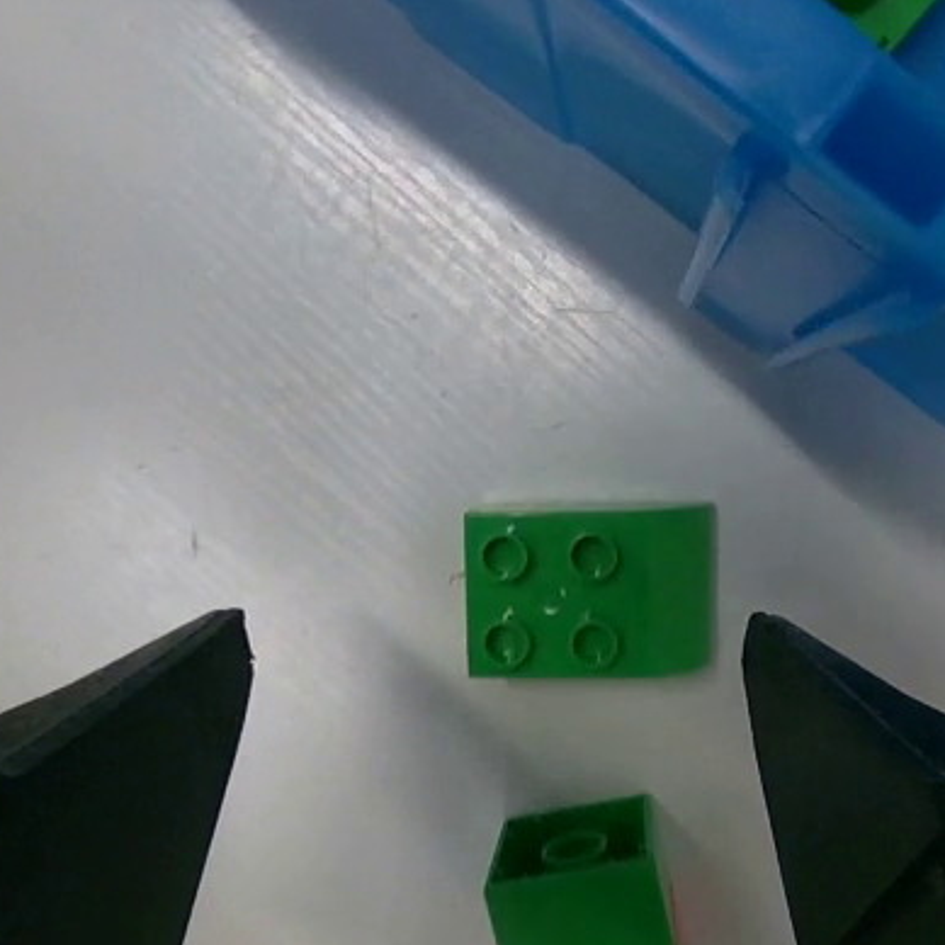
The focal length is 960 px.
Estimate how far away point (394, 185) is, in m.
0.190
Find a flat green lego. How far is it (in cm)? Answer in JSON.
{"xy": [586, 591], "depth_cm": 17.6}
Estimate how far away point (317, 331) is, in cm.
19.5
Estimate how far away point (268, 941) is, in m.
0.208
